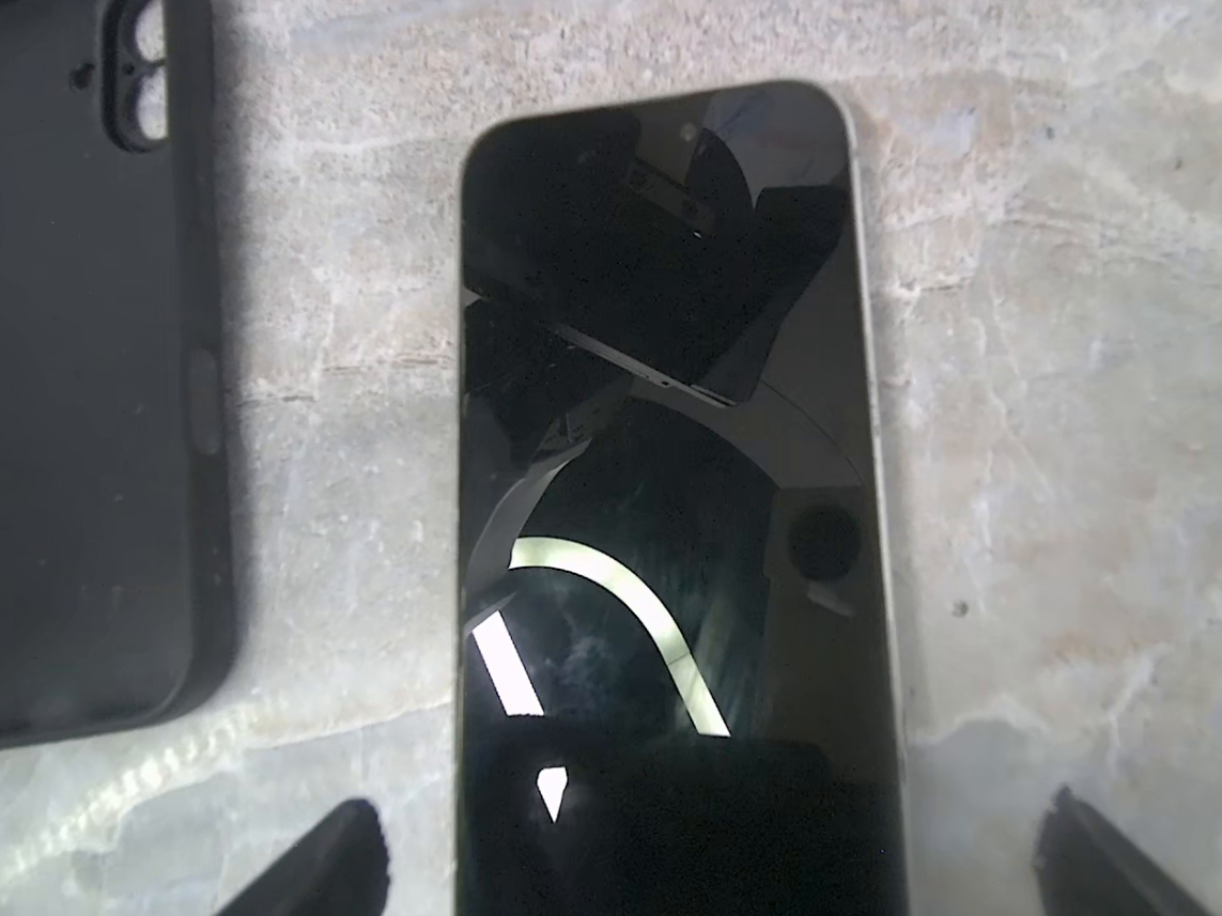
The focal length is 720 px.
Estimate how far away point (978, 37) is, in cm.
13.1
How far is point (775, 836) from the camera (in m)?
0.112
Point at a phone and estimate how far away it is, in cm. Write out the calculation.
Position in the image: (677, 873)
Edges: (460, 581), (885, 575)
Span in pixels = sqrt((885 - 460)**2 + (581 - 575)**2) = 425 px
Real span ~ 7.2 cm
Depth = focal length * real span / span in pixels = 720 * 7.2 / 425 = 12.2 cm
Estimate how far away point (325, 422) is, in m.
0.136
